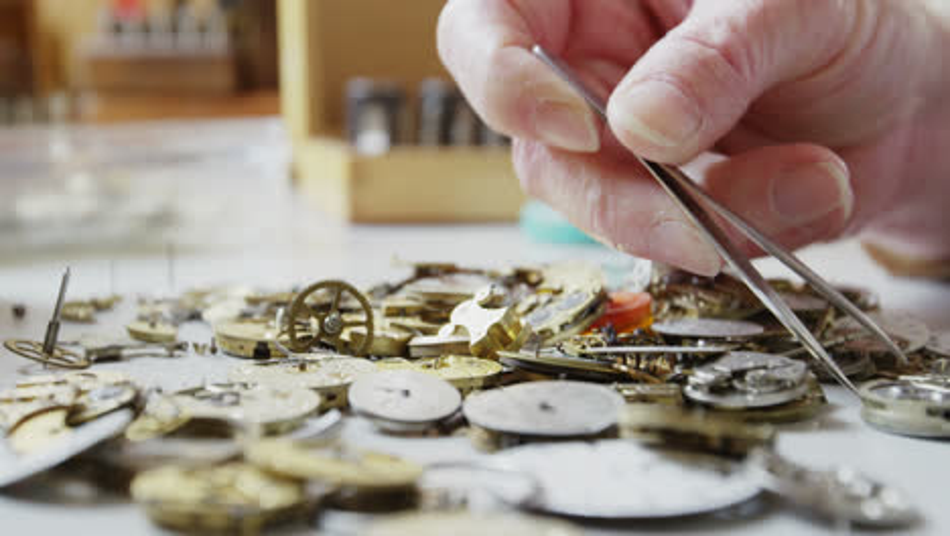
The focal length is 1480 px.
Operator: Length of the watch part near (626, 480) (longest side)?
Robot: 0.040 m
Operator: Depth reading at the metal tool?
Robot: 0.276 m
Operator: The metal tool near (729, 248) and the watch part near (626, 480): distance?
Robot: 0.069 m
